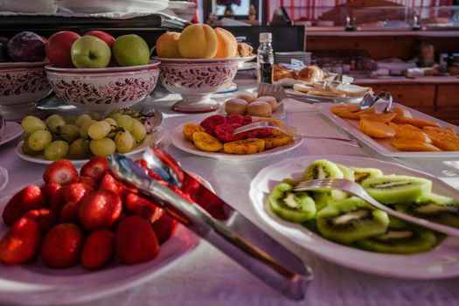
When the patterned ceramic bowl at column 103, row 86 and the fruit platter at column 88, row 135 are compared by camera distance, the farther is the patterned ceramic bowl.
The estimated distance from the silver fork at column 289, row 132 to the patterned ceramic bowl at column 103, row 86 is 34.3 centimeters.
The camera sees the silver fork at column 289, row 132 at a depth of 89.3 centimeters.
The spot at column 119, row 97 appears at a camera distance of 99.2 centimeters.
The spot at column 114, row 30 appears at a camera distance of 123.0 centimeters.
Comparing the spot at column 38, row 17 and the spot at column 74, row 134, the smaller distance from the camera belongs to the spot at column 74, row 134.
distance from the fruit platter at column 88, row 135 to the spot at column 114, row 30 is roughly 48.4 centimeters
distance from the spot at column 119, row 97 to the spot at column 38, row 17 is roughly 32.6 centimeters
